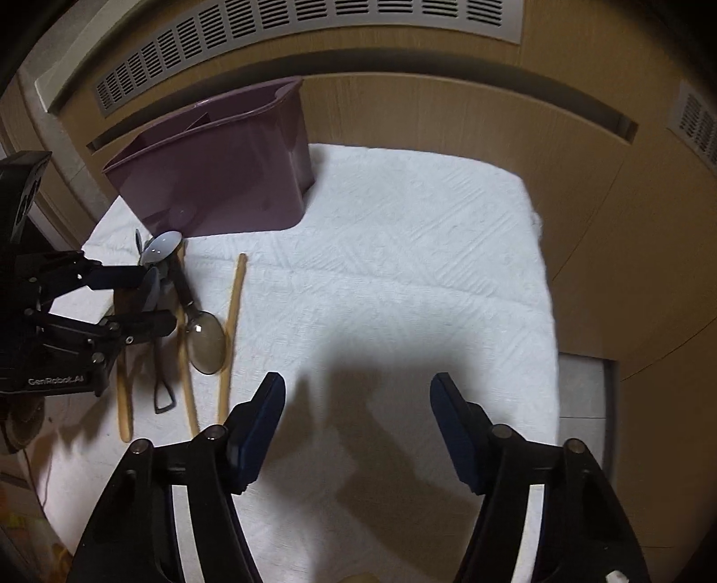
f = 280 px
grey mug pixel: not found
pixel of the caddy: <215, 180>
